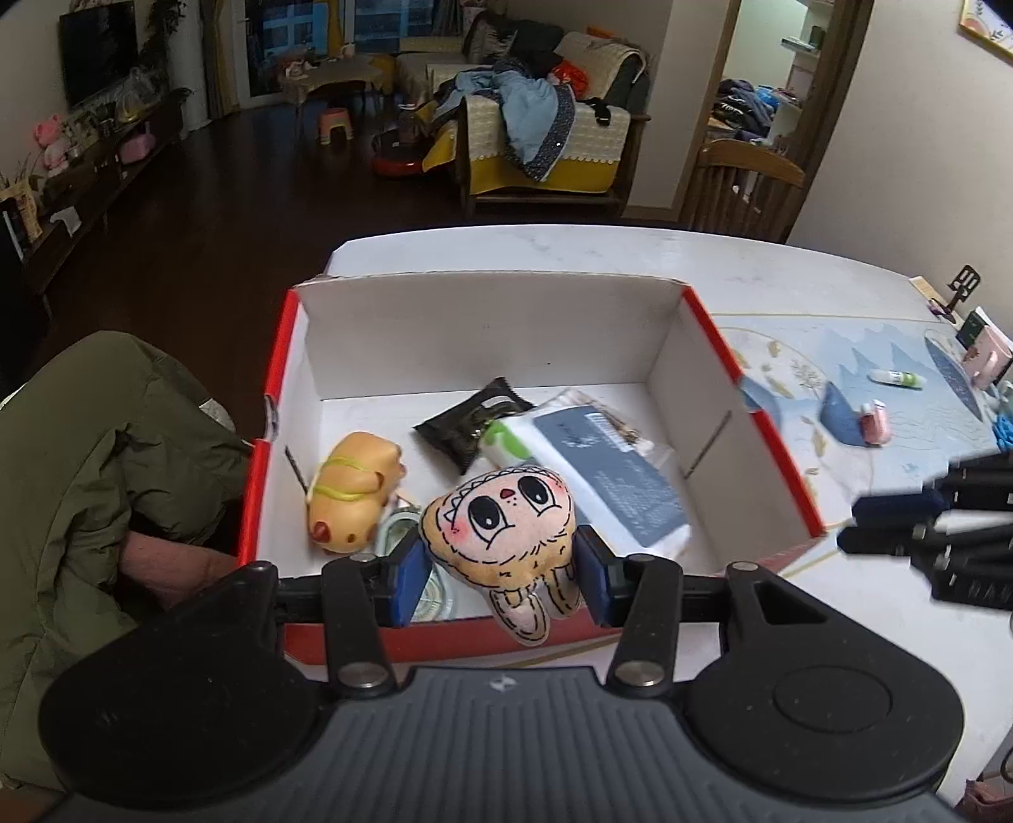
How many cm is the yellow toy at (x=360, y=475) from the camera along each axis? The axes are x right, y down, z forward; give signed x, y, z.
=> (-8.2, 3.1, 26.5)
